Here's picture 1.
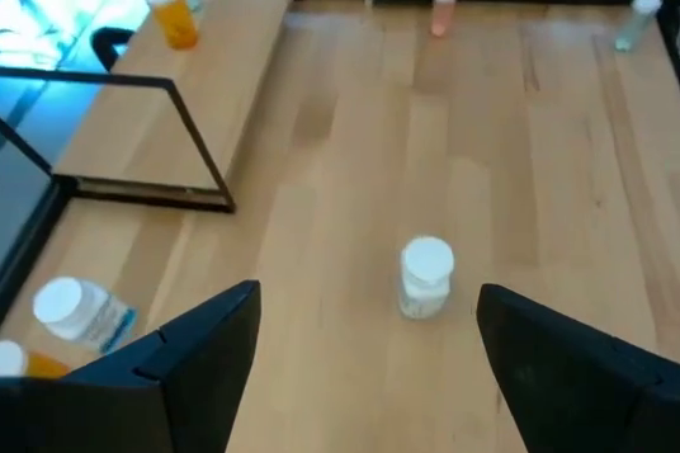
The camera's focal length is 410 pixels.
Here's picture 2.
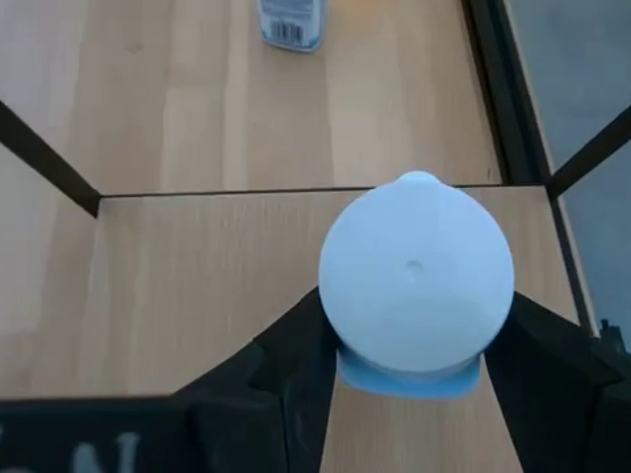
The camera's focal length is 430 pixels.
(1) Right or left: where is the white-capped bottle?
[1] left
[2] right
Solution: 2
